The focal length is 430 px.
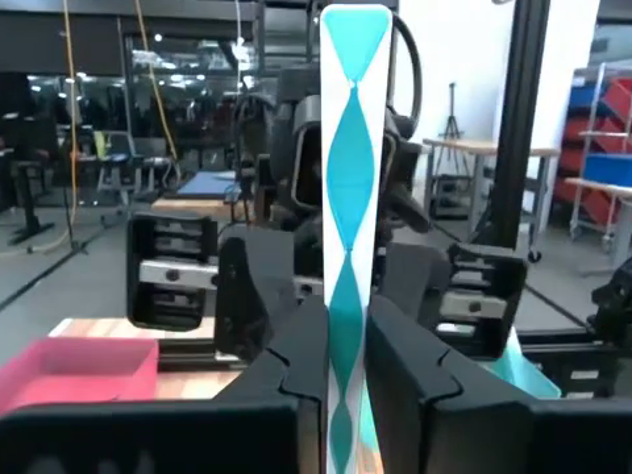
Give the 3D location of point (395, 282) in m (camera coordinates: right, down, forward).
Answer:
(0.033, 0.019, 0.177)

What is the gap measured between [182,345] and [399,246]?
603 millimetres

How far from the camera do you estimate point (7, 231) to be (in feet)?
12.74

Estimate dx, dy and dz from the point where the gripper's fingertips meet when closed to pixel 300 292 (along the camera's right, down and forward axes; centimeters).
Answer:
(-1.4, 0.5, 8.2)

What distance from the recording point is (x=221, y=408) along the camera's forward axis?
0.116 feet

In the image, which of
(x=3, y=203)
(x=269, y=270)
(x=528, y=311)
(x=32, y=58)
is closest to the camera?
(x=269, y=270)

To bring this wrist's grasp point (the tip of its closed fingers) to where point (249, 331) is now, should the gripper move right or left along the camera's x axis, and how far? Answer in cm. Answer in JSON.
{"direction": "left", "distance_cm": 3.6}

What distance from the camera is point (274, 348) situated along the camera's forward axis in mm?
76

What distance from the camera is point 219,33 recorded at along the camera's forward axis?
13.308ft

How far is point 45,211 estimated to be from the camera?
171.07 inches

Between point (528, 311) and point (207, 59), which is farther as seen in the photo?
point (207, 59)

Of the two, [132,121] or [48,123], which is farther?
[132,121]

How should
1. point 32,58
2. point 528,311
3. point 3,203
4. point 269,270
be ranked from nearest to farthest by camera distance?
point 269,270, point 528,311, point 32,58, point 3,203

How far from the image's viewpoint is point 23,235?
3696mm

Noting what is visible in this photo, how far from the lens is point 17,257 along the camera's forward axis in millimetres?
3323

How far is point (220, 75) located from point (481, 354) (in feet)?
14.36

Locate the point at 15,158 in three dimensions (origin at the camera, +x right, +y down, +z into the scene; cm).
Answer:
(-247.1, -64.3, 341.8)

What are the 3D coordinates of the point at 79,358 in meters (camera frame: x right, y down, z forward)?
(-0.359, 0.185, 0.634)

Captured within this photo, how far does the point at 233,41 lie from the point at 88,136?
1.62m

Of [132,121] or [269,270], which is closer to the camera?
[269,270]

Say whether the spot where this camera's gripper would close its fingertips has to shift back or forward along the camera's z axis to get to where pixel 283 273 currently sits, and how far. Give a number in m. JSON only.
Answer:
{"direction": "forward", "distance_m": 0.064}

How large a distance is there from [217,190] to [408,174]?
1.96m

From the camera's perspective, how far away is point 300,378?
2.55 inches

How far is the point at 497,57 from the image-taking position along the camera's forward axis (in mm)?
4353

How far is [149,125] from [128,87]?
386 millimetres

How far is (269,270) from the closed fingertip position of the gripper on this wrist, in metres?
0.07

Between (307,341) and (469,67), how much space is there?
4907mm
